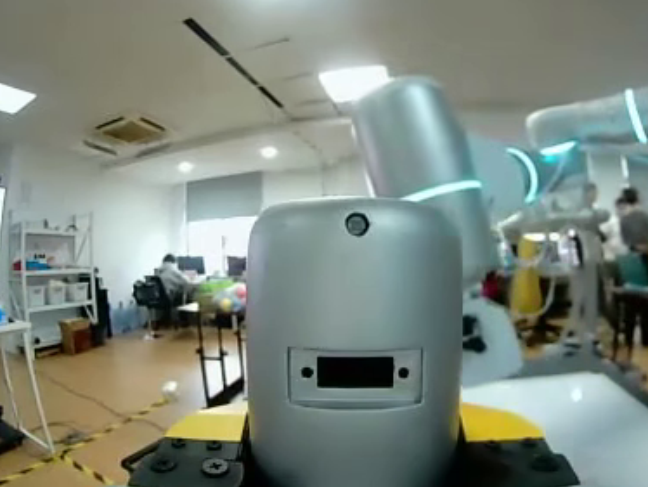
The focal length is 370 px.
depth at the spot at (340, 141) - 457.0 cm
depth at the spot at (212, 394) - 241.6 cm
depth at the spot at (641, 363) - 195.3 cm
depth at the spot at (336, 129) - 417.4 cm
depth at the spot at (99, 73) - 243.5 cm
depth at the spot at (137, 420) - 201.5 cm
